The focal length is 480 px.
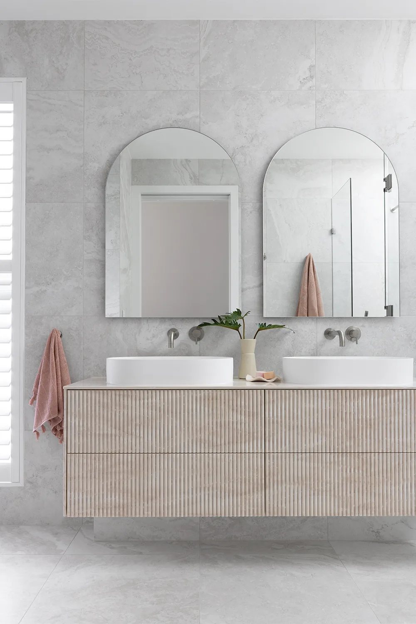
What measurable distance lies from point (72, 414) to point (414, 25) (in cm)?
245

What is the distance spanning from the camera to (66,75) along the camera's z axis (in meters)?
2.38

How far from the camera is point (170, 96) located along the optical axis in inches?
93.4

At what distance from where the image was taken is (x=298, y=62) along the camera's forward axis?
2375 millimetres

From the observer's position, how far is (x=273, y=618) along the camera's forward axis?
5.17ft

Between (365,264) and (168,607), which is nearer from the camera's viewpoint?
(168,607)

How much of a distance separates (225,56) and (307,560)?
7.74 ft

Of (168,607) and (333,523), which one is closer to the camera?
(168,607)

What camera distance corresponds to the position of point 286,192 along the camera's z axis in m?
2.35

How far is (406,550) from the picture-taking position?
7.01ft

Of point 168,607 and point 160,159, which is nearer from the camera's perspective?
point 168,607

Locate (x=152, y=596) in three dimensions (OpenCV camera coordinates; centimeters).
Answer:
(-20, 101, 171)

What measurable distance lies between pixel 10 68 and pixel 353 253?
1928 millimetres

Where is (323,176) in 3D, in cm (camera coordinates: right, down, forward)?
(56, -66, 235)

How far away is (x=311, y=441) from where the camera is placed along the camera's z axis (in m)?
1.86

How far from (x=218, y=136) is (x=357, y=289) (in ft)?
3.33

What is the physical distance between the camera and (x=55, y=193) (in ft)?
7.75

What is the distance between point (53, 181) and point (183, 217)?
2.19ft

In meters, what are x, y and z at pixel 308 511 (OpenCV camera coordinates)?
(0.39, 0.77, 1.86)

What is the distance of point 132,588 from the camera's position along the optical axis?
1.77 m

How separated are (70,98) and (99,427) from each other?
161 cm
